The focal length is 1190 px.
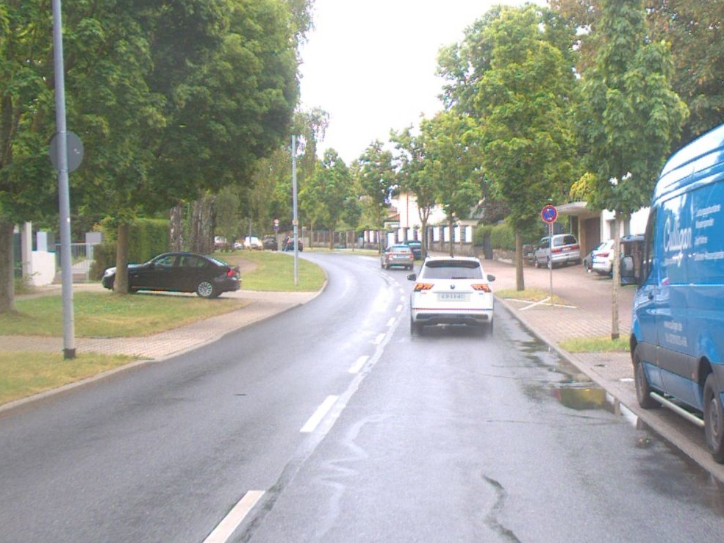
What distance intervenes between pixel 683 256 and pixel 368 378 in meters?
6.80

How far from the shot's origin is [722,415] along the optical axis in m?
9.18

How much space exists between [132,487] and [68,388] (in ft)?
21.6

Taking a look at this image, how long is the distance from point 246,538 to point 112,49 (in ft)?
67.3

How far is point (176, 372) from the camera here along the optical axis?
17590mm

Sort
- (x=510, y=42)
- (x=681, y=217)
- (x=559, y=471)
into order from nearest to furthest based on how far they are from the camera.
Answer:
(x=559, y=471) → (x=681, y=217) → (x=510, y=42)

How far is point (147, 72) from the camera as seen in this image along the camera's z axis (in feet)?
83.5

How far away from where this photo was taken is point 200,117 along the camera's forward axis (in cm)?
3291

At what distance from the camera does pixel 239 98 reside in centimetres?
3296

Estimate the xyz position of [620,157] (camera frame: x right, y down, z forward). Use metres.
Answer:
(4.76, -1.99, 21.51)

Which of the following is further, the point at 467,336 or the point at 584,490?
the point at 467,336

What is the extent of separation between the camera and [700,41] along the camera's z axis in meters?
31.3

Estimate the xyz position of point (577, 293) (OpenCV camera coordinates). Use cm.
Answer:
(777, 76, 4233)

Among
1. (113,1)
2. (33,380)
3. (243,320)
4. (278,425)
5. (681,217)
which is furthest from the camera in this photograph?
(243,320)

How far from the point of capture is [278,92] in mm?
33899

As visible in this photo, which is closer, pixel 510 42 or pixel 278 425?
pixel 278 425

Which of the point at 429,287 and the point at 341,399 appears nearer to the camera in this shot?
the point at 341,399

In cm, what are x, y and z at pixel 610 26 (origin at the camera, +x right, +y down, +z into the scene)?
(462, -434, 2178)

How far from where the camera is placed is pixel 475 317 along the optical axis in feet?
80.9

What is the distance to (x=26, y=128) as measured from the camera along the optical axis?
2677 cm

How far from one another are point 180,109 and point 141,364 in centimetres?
1115

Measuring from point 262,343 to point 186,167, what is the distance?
1471 cm

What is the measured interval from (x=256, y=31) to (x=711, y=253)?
2563cm
